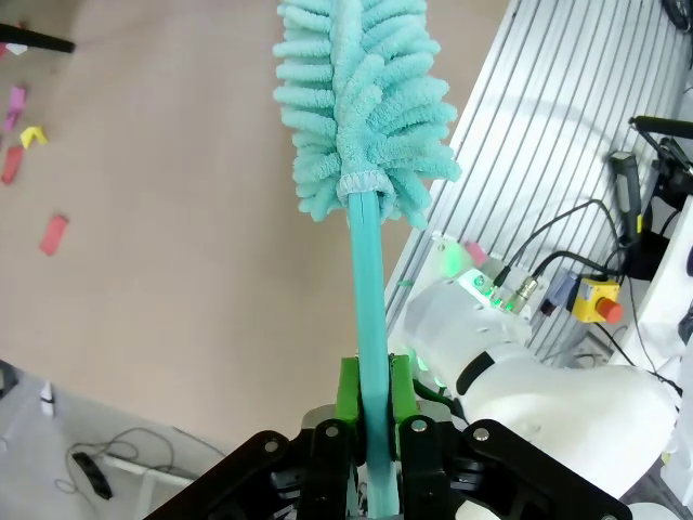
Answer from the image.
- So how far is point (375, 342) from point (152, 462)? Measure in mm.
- Roughly 1939mm in a straight line.
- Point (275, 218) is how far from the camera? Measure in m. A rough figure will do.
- Maybe 0.37m.
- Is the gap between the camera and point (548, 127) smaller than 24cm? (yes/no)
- No
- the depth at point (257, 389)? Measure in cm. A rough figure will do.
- Depth: 44cm.
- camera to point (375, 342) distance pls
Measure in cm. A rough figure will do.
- Somewhere near 12cm.
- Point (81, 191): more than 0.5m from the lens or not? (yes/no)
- No
